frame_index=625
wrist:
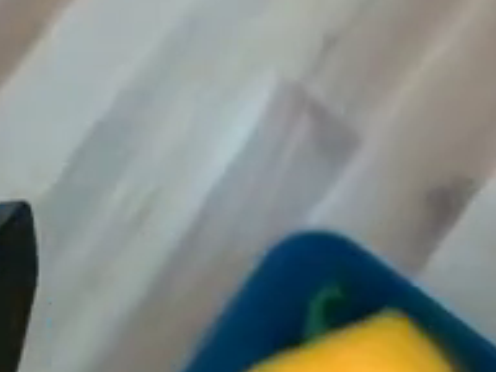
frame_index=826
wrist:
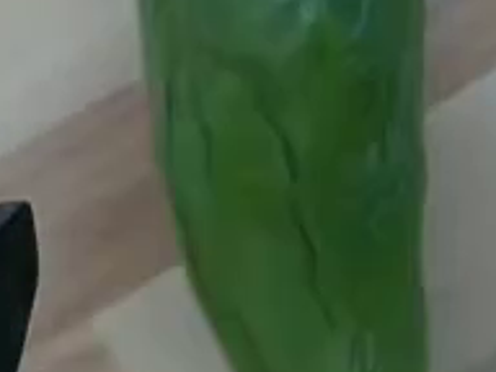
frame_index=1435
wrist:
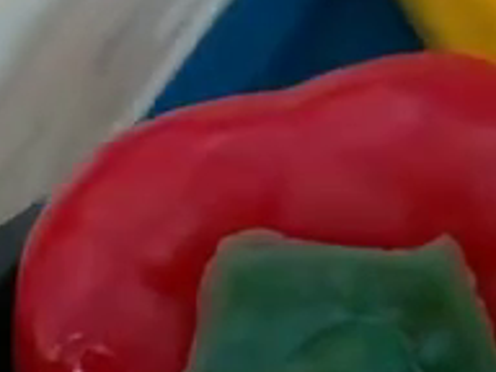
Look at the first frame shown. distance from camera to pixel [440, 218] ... 12.1 inches
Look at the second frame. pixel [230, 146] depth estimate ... 4.8 inches
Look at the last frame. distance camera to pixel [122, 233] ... 3.1 inches
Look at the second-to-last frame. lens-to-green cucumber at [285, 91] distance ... 4.7 inches
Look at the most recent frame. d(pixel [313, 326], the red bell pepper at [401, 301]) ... 0.3 inches
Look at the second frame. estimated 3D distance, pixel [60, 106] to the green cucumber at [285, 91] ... 2.2 inches
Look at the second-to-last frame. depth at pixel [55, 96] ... 6.2 inches
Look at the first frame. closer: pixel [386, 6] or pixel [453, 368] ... pixel [453, 368]
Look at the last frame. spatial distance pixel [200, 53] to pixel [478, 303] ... 5.3 inches
